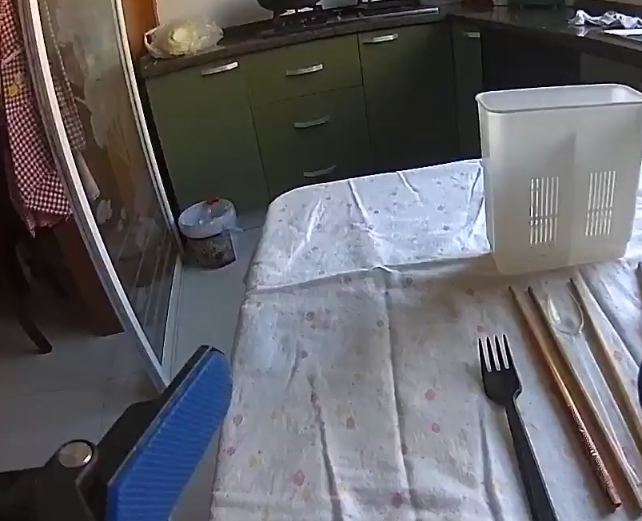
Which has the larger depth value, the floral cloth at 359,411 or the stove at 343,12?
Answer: I think the stove.
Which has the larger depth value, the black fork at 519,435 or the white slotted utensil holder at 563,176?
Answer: I think the white slotted utensil holder.
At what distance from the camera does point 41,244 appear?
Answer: I'd say 192.5 centimetres.
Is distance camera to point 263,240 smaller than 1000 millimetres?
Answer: yes
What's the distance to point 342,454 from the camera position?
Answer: Looks like 30.9 centimetres.
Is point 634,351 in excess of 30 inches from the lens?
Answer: no
